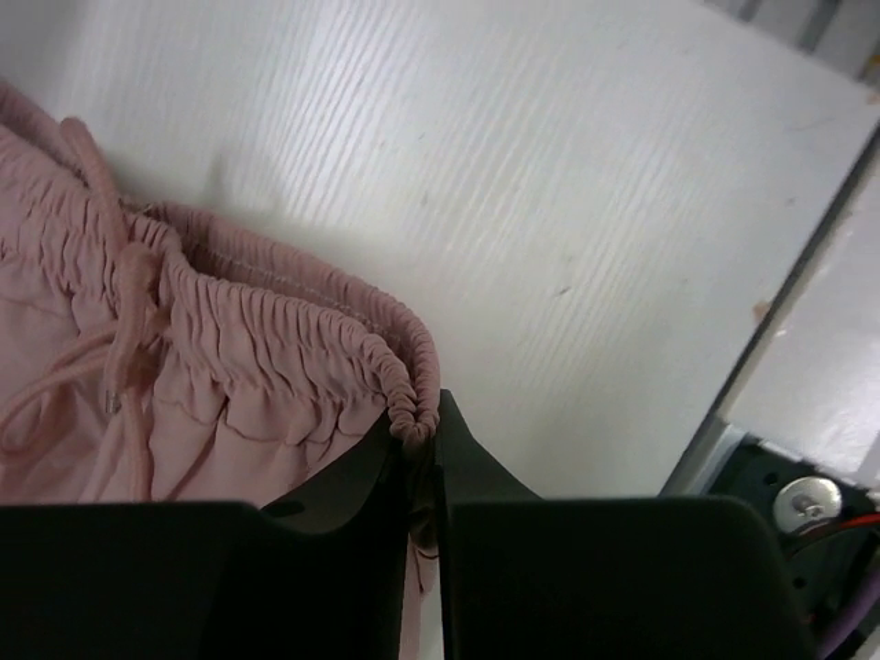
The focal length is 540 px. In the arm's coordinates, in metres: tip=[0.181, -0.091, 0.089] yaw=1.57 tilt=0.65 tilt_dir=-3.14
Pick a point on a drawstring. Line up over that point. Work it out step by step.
Drawstring: pixel (131, 294)
Where the gripper would land: (424, 404)
Error right in the picture: about -0.099 m
Error up in the picture: about 0.027 m
Picture right, in the arm's axes = (cos(yaw), sin(yaw)) = (cos(1.57), sin(1.57)) = (0.001, 1.000)
Picture up, in the arm's axes = (-sin(yaw), cos(yaw)) = (-1.000, 0.001)
Move = error right * picture right + error up * picture up = -0.099 * (0.001, 1.000) + 0.027 * (-1.000, 0.001) = (-0.027, -0.099) m
Target = tip + move = (0.181, -0.091) + (-0.027, -0.099) = (0.154, -0.190) m
Distance to move = sqrt((-0.027)^2 + (-0.099)^2) = 0.103 m
Lined up to begin with (within 0.02 m)? 0.103 >= 0.02, so no
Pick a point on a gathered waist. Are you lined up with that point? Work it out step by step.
Gathered waist: pixel (212, 369)
Where the gripper would land: (424, 404)
Error right in the picture: about -0.076 m
Error up in the picture: about 0.000 m
Picture right, in the arm's axes = (cos(yaw), sin(yaw)) = (cos(1.57), sin(1.57)) = (0.001, 1.000)
Picture up, in the arm's axes = (-sin(yaw), cos(yaw)) = (-1.000, 0.001)
Move = error right * picture right + error up * picture up = -0.076 * (0.001, 1.000) + 0.000 * (-1.000, 0.001) = (0.000, -0.076) m
Target = tip + move = (0.181, -0.091) + (0.000, -0.076) = (0.181, -0.167) m
Distance to move = sqrt(0.000^2 + (-0.076)^2) = 0.076 m
Lined up (within 0.02 m)? 0.076 >= 0.02, so no
